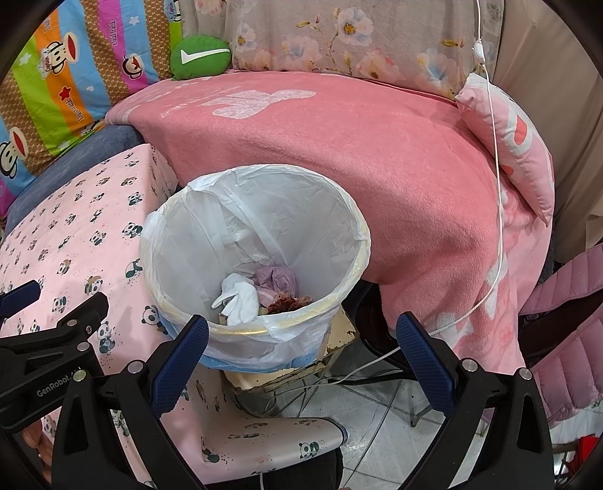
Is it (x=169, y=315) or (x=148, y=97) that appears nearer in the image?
(x=169, y=315)

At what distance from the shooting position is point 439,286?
0.280m

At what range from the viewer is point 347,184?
30.1 cm

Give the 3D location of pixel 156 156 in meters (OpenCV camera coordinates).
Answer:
(-0.365, -0.242, 0.462)

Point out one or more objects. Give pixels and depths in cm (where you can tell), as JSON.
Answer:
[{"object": "worn stand", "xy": [339, 336], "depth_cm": 41.7}, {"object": "crumpled white tissue", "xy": [239, 298], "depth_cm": 35.2}, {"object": "brown pine cone", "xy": [286, 303], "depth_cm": 36.2}, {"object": "purple wad", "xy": [277, 279], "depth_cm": 41.1}, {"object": "pink pillow", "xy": [516, 140]}, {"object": "green cushion", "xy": [200, 55]}]

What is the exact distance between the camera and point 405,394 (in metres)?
0.738

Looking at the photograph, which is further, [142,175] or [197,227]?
[142,175]

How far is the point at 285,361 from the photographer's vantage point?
20.5cm

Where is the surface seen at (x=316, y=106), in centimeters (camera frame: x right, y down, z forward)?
(2.8, -31.3, 42.6)

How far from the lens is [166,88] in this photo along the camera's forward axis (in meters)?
0.716

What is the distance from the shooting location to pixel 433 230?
25.7 centimetres

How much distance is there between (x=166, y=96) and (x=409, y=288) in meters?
0.970

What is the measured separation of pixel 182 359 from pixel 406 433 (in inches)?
37.88

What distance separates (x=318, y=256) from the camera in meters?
0.368

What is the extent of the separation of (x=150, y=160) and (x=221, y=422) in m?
0.509

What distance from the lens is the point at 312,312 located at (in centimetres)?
17.5

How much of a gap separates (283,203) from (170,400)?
1.029ft

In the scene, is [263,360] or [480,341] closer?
[263,360]
